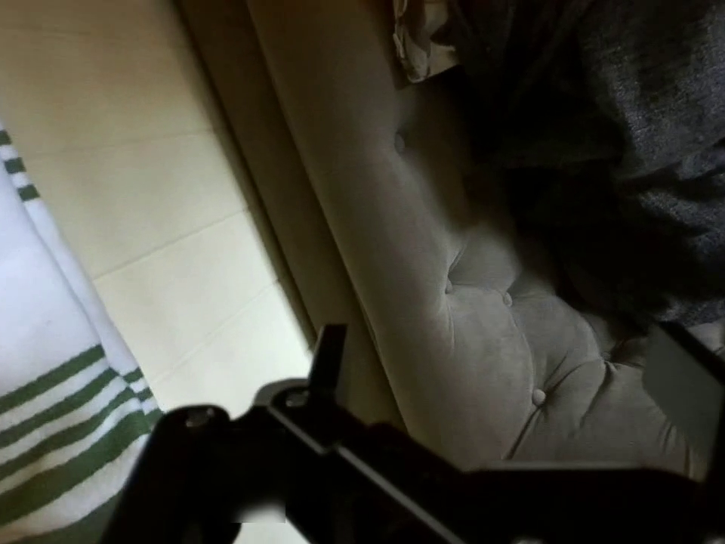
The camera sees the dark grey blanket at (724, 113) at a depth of 47 centimeters.
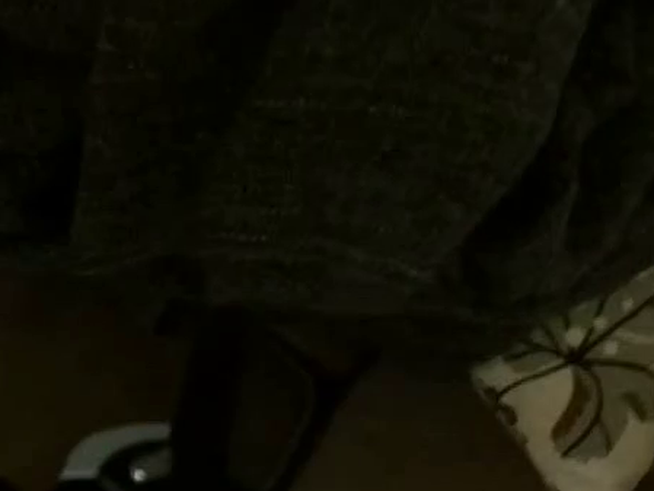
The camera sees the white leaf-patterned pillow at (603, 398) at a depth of 51 centimeters.
